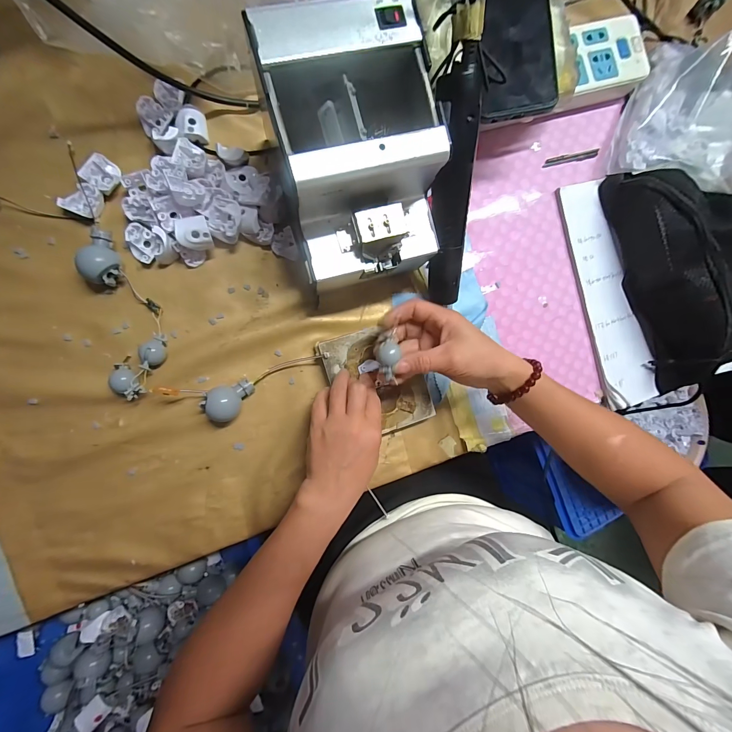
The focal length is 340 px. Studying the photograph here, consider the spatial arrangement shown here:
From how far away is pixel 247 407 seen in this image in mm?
379

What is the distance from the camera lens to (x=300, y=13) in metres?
0.249

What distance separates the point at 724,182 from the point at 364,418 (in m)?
0.542

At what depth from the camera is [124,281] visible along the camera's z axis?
361 mm

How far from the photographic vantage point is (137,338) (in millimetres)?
365

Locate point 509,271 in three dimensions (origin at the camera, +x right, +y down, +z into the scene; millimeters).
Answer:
(182, -120, 435)

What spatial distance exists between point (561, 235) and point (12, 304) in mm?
629

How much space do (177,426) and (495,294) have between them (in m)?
0.402

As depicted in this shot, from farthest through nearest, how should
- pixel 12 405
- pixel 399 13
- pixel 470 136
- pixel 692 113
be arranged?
pixel 692 113
pixel 12 405
pixel 470 136
pixel 399 13

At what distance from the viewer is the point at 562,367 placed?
1.462ft

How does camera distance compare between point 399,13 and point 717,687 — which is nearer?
point 717,687

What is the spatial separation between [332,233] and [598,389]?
15.58 inches

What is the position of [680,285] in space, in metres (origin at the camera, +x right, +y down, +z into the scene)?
(0.367, -0.094, 0.401)

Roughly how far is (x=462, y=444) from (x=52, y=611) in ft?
1.575

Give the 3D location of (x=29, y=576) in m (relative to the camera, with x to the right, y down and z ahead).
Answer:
(-0.351, 0.219, 0.358)

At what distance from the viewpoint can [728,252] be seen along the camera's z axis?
39.3 centimetres

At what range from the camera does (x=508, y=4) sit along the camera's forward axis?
342 millimetres

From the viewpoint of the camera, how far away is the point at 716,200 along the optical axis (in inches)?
16.50

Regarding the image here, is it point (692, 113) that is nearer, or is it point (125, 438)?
point (125, 438)

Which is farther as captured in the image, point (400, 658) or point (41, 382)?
point (41, 382)

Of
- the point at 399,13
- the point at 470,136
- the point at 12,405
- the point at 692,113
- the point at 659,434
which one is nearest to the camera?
the point at 399,13

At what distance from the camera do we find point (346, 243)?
31.7 centimetres

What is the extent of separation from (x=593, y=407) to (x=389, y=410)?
7.72 inches
